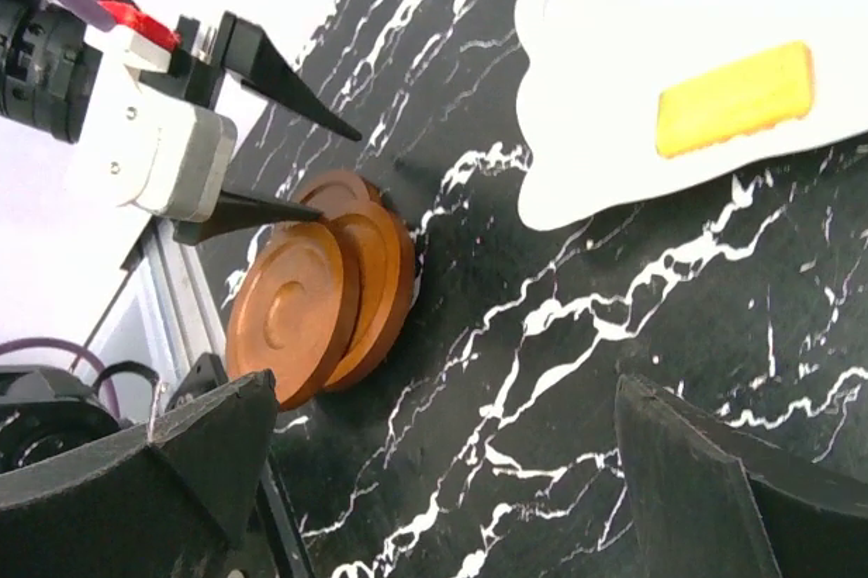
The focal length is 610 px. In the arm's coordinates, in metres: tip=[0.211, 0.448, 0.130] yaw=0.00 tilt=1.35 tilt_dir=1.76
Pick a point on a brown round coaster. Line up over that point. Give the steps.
Brown round coaster: pixel (365, 224)
Where the gripper would land: (640, 452)
Gap right in the picture ≈ -0.129 m
Gap up in the picture ≈ 0.136 m
Picture right, in the arm's axes = (cos(yaw), sin(yaw)) = (cos(0.00), sin(0.00)) = (1.000, 0.000)
Picture up, in the arm's axes = (-sin(yaw), cos(yaw)) = (0.000, 1.000)
Move = gap right × picture right + gap up × picture up = -0.129 × (1.000, 0.000) + 0.136 × (0.000, 1.000) = (-0.129, 0.136) m
Target = tip + move = (0.211, 0.448) + (-0.129, 0.136) = (0.082, 0.584) m
Length of the move = √((-0.129)² + 0.136²) = 0.187 m
Lined up already (within 0.02 m)? 0.187 ≥ 0.02, so no
